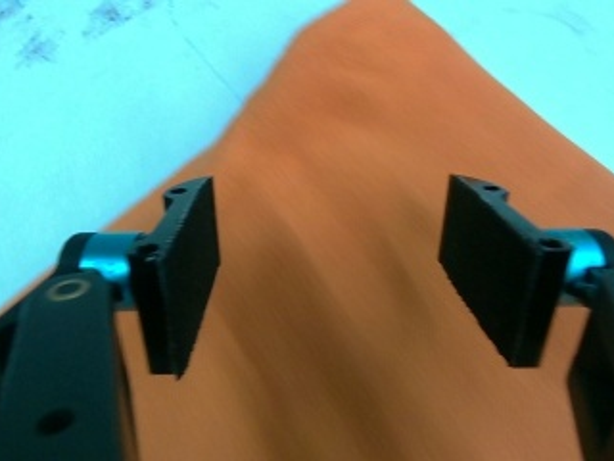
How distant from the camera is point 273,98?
156 mm

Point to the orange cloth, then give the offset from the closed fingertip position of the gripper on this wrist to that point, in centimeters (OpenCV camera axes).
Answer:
[342,193], offset (0.6, -1.9, 2.7)

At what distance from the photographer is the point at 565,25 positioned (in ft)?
0.496

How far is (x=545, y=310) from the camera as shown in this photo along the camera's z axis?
2.99 inches

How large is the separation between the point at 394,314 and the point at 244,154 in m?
0.075

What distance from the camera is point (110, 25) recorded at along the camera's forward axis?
18.3 cm

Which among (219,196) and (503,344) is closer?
(503,344)

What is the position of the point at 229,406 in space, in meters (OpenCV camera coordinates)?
(-0.023, 0.051, 0.121)

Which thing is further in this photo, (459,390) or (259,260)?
(259,260)

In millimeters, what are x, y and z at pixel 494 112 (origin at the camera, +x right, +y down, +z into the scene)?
(62, -39, 140)

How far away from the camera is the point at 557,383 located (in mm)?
111

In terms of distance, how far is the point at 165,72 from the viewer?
0.169 m

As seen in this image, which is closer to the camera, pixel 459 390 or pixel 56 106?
pixel 459 390

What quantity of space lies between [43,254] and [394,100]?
5.42 inches

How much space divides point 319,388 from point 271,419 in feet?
0.053

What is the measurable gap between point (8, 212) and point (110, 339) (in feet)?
0.434

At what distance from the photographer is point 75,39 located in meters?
0.183

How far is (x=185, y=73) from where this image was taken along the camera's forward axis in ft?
0.549
